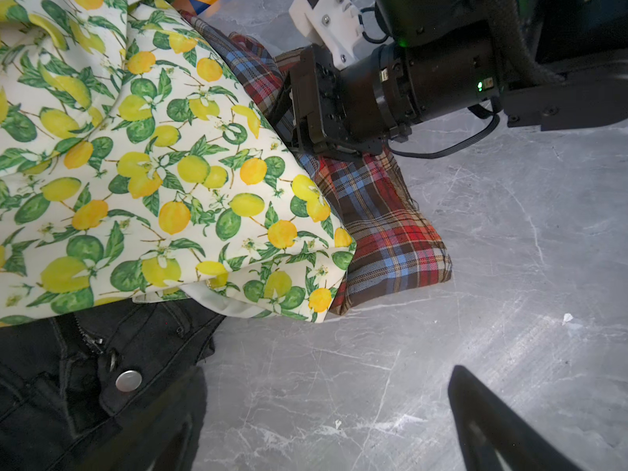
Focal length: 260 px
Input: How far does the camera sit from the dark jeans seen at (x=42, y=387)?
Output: Estimated at 0.22 m.
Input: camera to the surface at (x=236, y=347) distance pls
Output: Estimated at 0.29 m.
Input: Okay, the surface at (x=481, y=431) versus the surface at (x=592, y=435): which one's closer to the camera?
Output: The surface at (x=481, y=431) sits closer.
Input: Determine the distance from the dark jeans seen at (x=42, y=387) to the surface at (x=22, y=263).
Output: Somewhere around 0.11 m.
